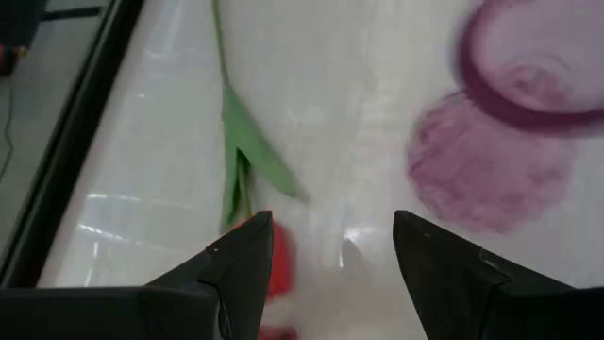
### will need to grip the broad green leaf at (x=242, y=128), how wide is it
1.7 cm

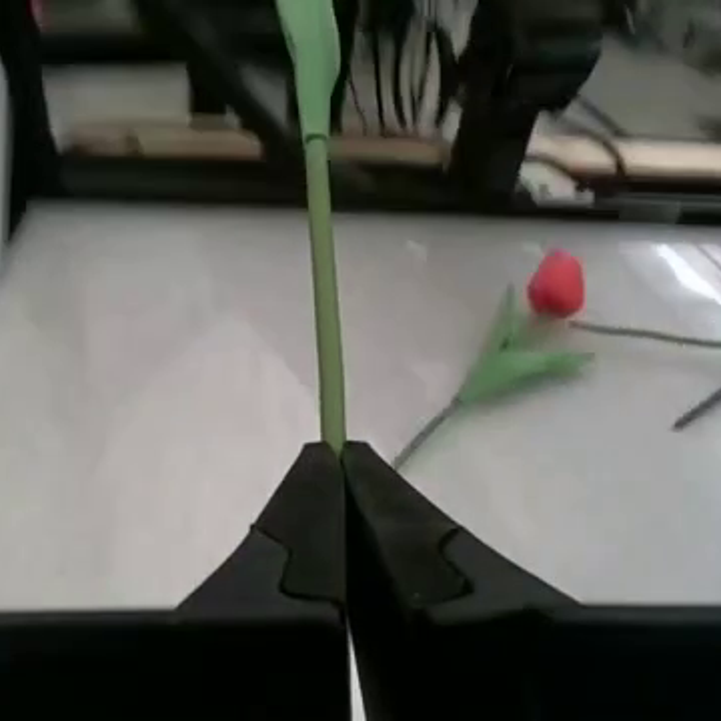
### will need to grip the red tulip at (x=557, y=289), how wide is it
3.4 cm

